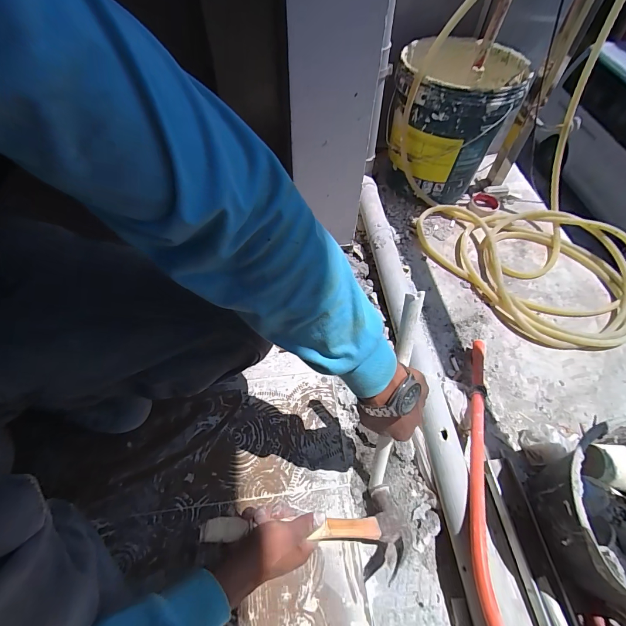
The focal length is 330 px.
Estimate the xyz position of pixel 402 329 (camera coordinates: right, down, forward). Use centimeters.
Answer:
(10.6, 2.0, 39.5)

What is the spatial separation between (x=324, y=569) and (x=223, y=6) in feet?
2.52

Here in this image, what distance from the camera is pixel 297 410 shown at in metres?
0.61

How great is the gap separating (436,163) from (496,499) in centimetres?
76.5

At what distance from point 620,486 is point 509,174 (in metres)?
0.92

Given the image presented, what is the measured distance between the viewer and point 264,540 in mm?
395

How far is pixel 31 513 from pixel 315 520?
1.080 ft

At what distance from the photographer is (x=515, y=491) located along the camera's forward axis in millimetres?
554

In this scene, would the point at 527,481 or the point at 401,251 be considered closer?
the point at 527,481

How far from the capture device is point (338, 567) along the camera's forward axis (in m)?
0.49

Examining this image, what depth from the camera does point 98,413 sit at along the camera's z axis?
53.4 cm

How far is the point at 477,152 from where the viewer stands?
2.791 ft

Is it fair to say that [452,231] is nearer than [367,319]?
No

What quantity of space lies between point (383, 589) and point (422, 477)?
0.17m

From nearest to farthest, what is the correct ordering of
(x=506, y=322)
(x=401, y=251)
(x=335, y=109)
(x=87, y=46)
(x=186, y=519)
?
(x=87, y=46), (x=186, y=519), (x=335, y=109), (x=506, y=322), (x=401, y=251)

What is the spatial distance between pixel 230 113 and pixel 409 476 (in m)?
0.59

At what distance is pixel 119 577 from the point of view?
1.500ft

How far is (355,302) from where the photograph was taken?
310 mm

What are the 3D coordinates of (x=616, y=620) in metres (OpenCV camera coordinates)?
(0.430, 0.435, 0.472)

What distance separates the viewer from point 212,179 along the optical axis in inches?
8.16

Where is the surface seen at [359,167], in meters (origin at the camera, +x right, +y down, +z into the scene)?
(0.092, -0.286, 0.657)

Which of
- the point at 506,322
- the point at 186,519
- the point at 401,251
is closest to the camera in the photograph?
the point at 186,519
